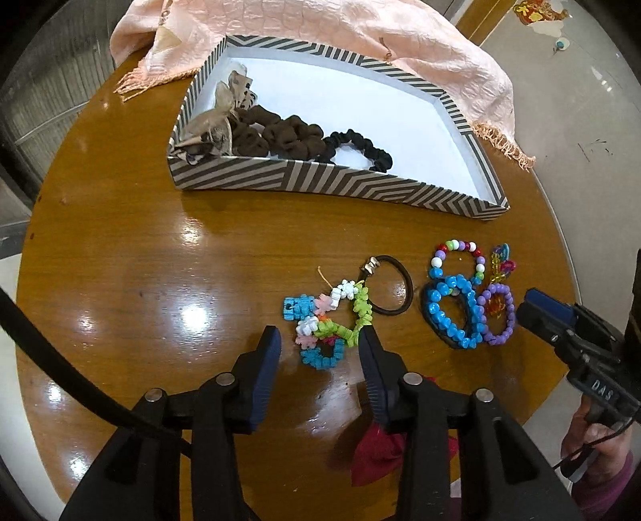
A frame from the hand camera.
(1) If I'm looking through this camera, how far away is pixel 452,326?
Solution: ~17.6 centimetres
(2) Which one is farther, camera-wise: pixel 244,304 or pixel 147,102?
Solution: pixel 147,102
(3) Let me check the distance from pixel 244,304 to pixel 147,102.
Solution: ~24.8 centimetres
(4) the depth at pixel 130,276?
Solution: ~12.8 centimetres
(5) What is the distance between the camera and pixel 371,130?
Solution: ~22.8 centimetres
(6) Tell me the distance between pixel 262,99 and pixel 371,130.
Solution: ~11.8 centimetres
